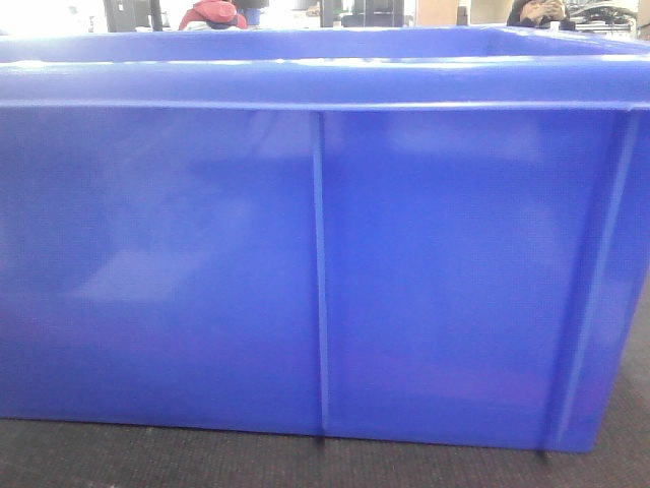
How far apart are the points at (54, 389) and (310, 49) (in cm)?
36.7
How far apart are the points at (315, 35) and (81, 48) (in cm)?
23.4
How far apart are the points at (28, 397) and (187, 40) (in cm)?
36.2
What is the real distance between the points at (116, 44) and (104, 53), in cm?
1.5
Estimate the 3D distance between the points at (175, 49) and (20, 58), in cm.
15.2
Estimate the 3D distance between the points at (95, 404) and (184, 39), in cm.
36.8
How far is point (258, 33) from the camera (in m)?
0.477
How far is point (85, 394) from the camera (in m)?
0.241
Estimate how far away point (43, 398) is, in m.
0.246
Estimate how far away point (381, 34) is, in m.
0.466
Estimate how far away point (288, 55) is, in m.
0.481
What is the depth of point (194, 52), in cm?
48.8
